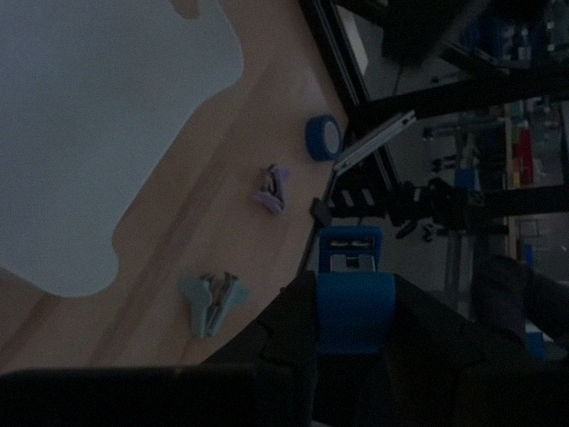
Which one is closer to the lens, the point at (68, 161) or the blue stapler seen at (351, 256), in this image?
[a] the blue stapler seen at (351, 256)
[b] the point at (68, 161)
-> a
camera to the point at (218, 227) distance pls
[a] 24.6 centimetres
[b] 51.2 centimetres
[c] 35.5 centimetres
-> c
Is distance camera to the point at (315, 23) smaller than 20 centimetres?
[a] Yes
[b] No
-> b
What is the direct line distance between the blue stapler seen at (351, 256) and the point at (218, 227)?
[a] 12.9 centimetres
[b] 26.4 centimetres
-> b
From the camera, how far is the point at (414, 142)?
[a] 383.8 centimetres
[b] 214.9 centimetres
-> a
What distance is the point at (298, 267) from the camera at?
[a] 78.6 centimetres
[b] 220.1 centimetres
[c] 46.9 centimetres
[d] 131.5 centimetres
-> c
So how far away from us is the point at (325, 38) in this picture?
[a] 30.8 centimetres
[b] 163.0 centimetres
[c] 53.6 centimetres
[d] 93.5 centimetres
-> c
